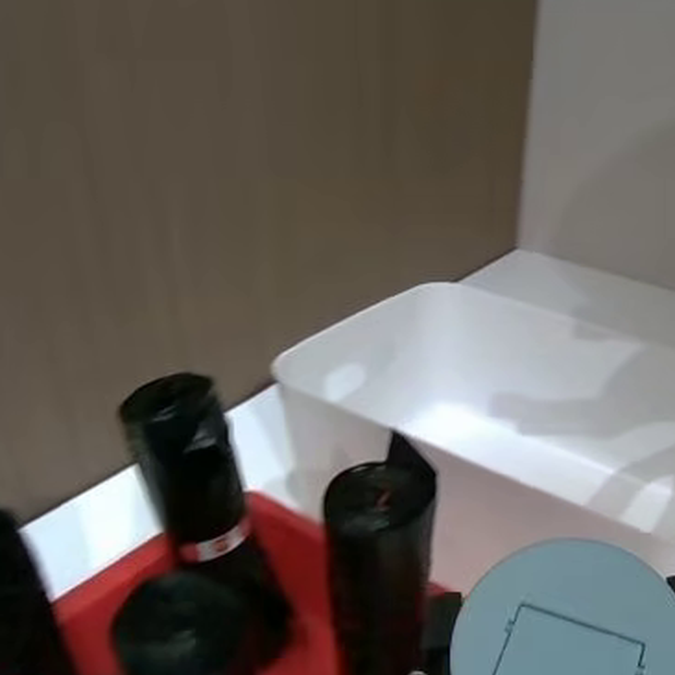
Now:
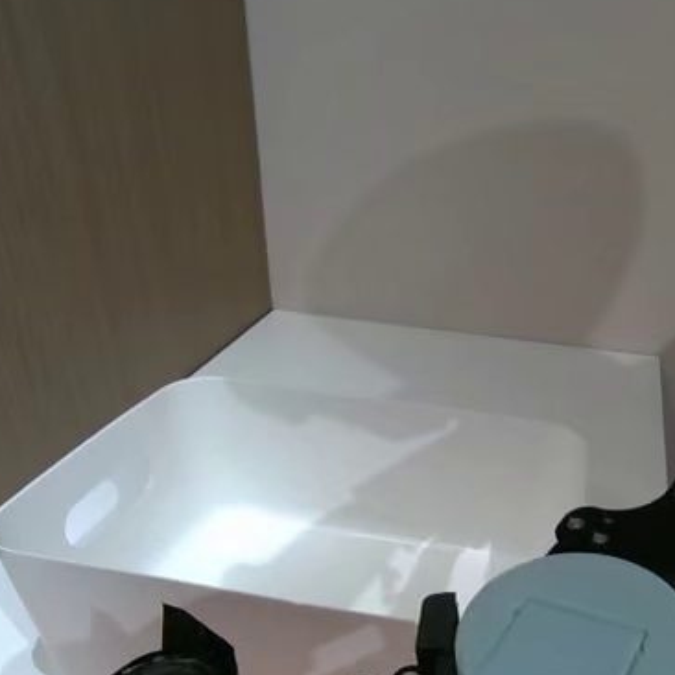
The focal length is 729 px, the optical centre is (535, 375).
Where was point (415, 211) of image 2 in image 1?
[664, 170]
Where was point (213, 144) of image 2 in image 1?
[491, 89]
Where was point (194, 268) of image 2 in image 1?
[458, 198]
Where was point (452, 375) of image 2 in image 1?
[670, 332]
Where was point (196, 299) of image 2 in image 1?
[454, 226]
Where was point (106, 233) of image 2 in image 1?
[393, 155]
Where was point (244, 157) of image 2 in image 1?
[516, 104]
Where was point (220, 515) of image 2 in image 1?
[442, 408]
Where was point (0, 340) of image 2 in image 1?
[303, 230]
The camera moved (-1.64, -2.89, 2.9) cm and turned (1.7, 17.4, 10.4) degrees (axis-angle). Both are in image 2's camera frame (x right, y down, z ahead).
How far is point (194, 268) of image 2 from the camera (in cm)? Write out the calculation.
In image 1: (458, 198)
Lens distortion: small
Without the rotation = (458, 198) rotated by (-1.7, -17.4, -10.4) degrees = (189, 245)
Disparity in y = 245 − 268 = -23 px
Pixels from centre = 245 − 375 = -130 px
Depth = (focal length × move down − pixels from centre × move ahead) ÷ disparity = (729 × (-2.89) − (-130) × 2.9) ÷ (-23) = (-2106.81 − (-377)) ÷ (-23) = -1729.81 ÷ (-23) = 75.2 cm
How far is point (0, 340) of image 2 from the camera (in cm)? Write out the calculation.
In image 1: (303, 230)
Lens distortion: too large to triangulate
Depth by eye ≈ 51.3 cm
